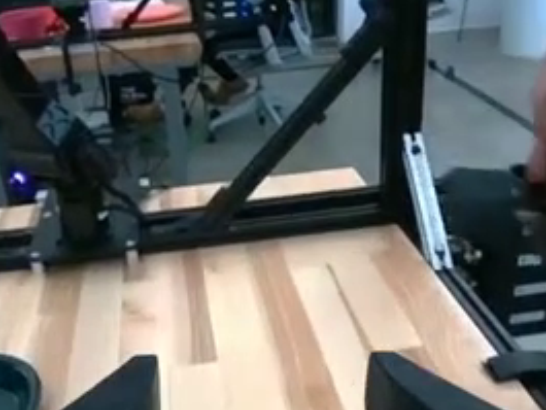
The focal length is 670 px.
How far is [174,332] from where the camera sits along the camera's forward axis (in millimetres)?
610

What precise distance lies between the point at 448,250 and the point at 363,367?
20.5 cm

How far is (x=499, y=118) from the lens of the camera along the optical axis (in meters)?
3.477

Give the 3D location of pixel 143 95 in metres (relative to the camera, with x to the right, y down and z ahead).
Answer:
(-0.590, -0.488, 3.020)

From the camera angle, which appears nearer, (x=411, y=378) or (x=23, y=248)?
(x=411, y=378)

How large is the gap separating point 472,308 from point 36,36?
180.1 cm

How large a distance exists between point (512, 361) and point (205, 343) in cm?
25.8

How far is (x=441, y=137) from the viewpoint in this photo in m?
3.275

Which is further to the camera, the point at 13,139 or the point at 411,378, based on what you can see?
the point at 13,139

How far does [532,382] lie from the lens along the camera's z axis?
0.532 meters

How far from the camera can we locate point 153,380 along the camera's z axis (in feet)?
0.310

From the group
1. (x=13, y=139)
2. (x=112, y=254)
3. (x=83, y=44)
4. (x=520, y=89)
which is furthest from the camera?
(x=520, y=89)

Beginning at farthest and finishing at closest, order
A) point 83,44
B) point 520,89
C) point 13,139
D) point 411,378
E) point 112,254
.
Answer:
point 520,89 > point 83,44 > point 112,254 > point 13,139 > point 411,378

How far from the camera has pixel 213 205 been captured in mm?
760

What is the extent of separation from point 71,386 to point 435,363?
1.008 ft

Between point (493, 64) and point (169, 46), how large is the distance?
3102 millimetres

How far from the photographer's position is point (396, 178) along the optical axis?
2.528ft

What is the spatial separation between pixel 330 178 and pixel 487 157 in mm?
2266

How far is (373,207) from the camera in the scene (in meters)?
0.803

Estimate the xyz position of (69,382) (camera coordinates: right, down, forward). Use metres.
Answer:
(-0.176, 0.152, 0.550)

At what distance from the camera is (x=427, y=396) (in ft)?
0.287

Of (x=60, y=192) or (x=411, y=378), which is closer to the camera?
(x=411, y=378)

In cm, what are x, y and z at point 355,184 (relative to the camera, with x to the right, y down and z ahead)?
(10.5, -2.5, 88.9)
